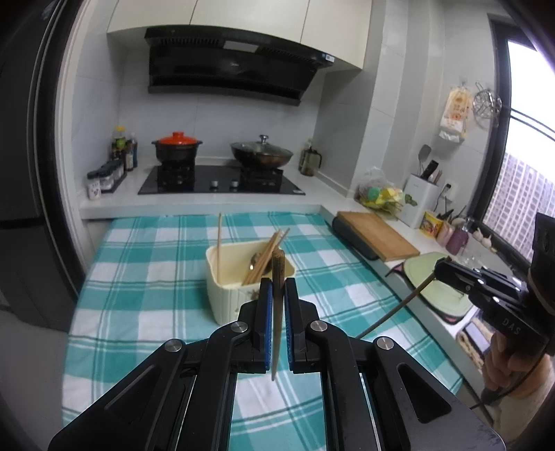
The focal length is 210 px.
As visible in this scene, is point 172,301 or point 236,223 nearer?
point 172,301

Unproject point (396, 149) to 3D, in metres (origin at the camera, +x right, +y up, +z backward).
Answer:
(0.629, 0.416, -0.932)

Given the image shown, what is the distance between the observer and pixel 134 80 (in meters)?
0.764

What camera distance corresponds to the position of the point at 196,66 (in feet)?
2.467

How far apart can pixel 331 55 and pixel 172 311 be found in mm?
1169

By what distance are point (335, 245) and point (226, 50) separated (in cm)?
100.0

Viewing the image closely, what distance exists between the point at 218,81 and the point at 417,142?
105.6 cm

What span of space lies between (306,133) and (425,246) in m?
0.996

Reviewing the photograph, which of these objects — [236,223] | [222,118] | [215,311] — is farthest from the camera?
[222,118]

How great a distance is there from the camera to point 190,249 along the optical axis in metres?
0.584

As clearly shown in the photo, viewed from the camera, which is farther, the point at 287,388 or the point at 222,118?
the point at 222,118

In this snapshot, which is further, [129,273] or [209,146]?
[209,146]

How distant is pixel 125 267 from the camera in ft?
1.514

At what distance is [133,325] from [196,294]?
0.166m

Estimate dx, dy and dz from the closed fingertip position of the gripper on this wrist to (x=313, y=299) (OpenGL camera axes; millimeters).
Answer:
(93, -139, -375)

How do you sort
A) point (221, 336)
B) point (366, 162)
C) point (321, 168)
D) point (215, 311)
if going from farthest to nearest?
1. point (321, 168)
2. point (366, 162)
3. point (215, 311)
4. point (221, 336)

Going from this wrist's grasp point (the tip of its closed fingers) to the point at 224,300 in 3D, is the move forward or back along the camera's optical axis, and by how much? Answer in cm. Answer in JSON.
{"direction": "forward", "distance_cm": 22.1}

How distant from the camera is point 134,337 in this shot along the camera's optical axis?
0.312 meters

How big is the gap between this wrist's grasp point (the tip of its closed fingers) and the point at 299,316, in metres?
0.039

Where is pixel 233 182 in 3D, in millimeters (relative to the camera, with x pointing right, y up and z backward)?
(-176, 199, -881)

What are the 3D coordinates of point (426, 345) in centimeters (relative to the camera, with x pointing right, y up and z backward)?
(38.6, -29.6, -38.9)

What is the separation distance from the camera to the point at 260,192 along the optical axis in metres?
0.913

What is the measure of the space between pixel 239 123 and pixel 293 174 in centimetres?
45.1

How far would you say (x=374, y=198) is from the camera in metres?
0.936

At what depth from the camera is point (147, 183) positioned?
79.6cm

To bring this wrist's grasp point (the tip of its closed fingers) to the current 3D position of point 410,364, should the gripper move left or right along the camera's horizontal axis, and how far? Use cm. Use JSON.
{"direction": "right", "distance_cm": 4.9}

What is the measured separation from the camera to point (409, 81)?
745mm
